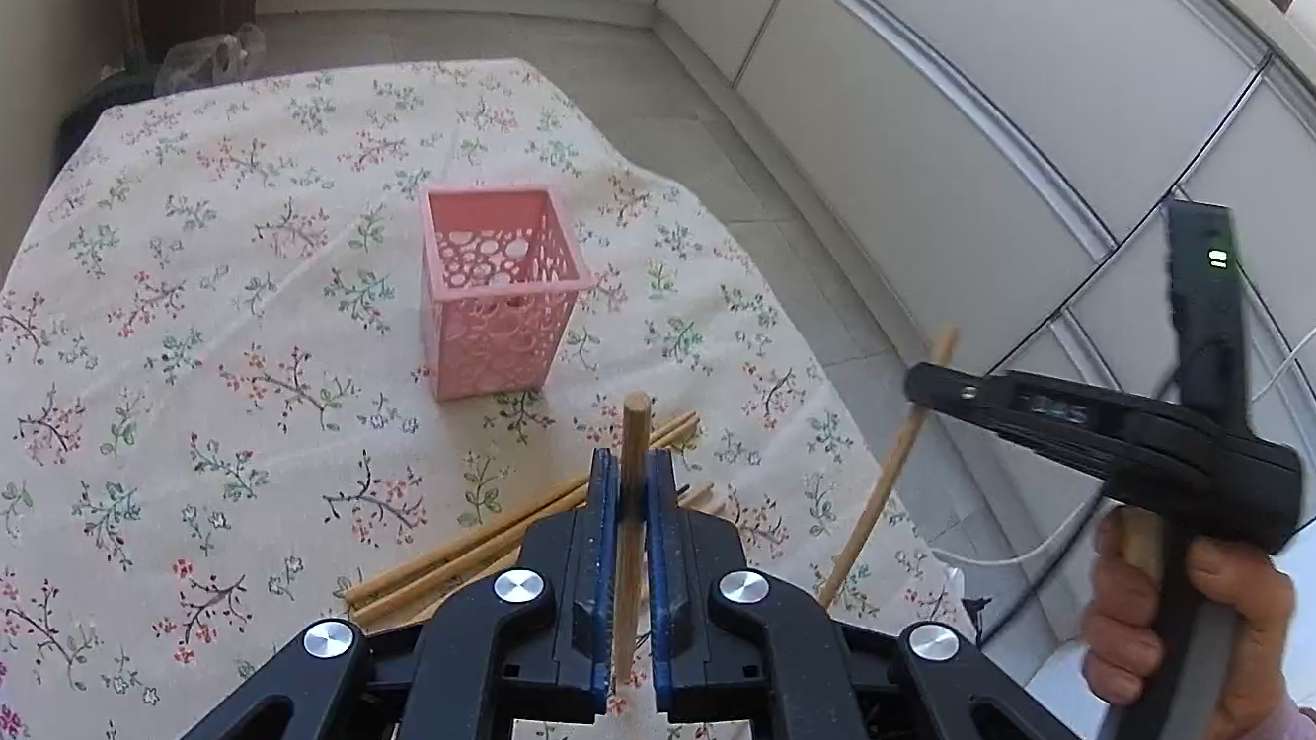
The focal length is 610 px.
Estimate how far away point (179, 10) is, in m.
0.65
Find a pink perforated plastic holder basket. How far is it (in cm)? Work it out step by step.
Location: (501, 259)
Edges: (503, 187), (509, 390)
Size in the image = sqrt((509 - 503)**2 + (390 - 187)**2) = 203 px
True size ~ 11.5 cm
Distance from the camera = focal length * true size / size in the image = 610 * 11.5 / 203 = 34.6 cm
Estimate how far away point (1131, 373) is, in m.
0.55
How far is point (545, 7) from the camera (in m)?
1.25
